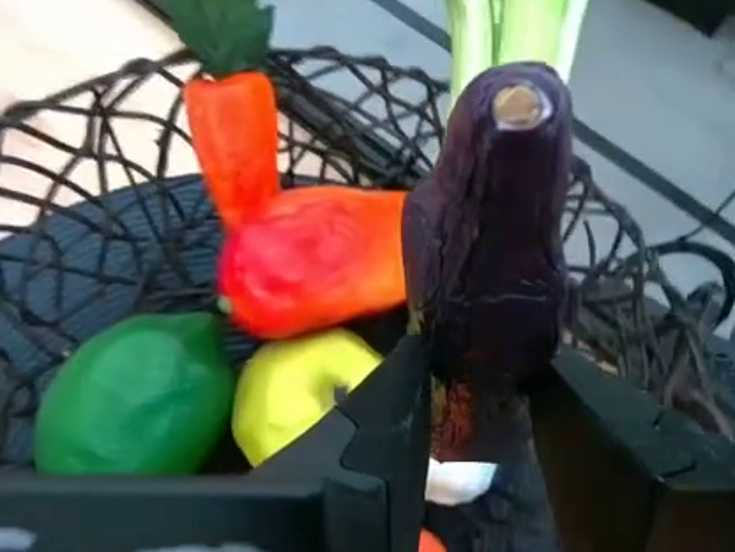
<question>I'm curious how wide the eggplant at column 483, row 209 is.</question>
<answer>1.0 inches</answer>
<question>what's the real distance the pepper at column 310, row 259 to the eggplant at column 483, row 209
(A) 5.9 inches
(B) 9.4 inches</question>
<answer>A</answer>
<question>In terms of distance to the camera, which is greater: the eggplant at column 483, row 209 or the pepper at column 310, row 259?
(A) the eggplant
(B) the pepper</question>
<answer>B</answer>
